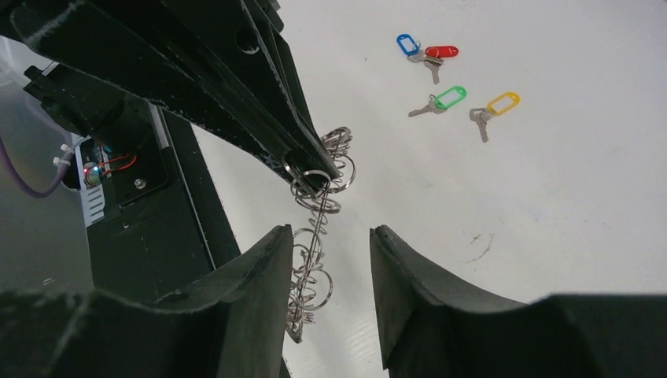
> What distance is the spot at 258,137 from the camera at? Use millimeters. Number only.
141
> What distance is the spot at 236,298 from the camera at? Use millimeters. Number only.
70
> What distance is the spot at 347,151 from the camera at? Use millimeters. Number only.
431
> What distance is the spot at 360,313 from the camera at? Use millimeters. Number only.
340
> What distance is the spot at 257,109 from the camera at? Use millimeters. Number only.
136
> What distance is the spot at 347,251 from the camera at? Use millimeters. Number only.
372
